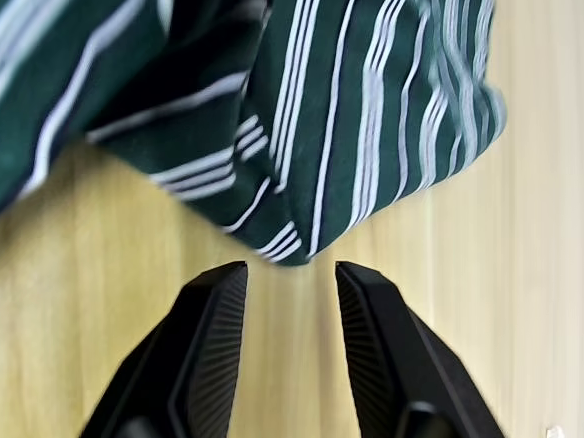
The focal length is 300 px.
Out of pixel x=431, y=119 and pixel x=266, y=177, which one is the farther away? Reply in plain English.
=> Of pixel x=431, y=119 and pixel x=266, y=177, the one farther from the camera is pixel x=431, y=119.
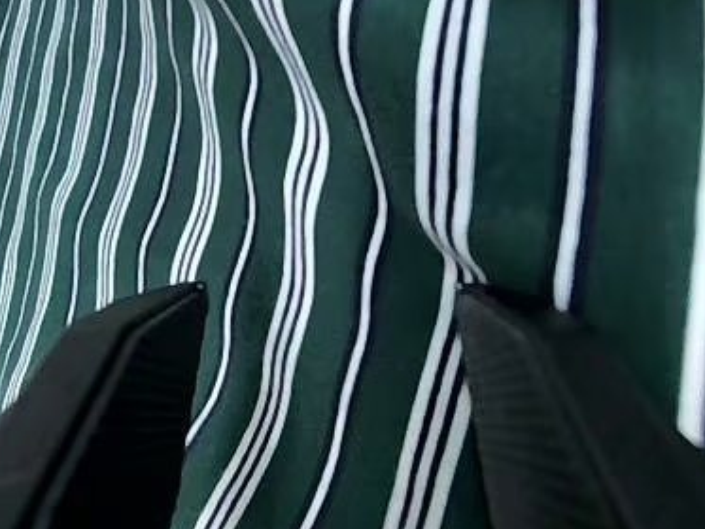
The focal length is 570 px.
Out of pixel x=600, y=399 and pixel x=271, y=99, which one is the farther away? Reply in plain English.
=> Of pixel x=600, y=399 and pixel x=271, y=99, the one farther from the camera is pixel x=271, y=99.
